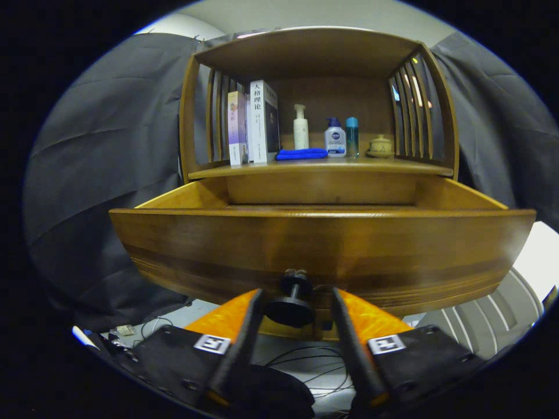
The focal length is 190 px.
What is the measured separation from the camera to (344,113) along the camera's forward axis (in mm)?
559

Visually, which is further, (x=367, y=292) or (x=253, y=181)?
(x=253, y=181)

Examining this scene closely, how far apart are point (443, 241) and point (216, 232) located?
0.625 feet

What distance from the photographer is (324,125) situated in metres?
0.593

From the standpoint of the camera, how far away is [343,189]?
390 millimetres

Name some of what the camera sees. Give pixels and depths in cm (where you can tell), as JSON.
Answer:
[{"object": "folded blue cloth", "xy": [301, 153], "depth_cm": 48.8}, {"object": "small ceramic pot", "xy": [380, 146], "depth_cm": 48.2}, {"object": "slim cyan bottle", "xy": [352, 137], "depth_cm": 49.8}, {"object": "countertop", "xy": [420, 169], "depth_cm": 26.5}, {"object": "dark round knob", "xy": [290, 305]}, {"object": "white pump bottle", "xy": [301, 128], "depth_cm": 51.9}]

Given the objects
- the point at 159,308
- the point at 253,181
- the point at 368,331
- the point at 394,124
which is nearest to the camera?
the point at 368,331

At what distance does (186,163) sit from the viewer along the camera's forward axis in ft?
1.221

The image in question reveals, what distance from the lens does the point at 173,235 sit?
17.4 centimetres

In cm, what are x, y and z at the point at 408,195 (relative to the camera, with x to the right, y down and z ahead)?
(28.5, -3.9, 35.6)

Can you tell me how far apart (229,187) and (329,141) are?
31.7cm

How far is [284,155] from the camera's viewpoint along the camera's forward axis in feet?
1.607

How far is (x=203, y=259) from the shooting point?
173mm

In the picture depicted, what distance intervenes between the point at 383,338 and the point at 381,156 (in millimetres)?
564

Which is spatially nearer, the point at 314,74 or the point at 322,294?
the point at 322,294

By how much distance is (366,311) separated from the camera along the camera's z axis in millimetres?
93

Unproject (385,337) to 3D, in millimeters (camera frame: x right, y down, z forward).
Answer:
(46, 67, 57)

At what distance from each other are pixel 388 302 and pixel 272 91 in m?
0.651
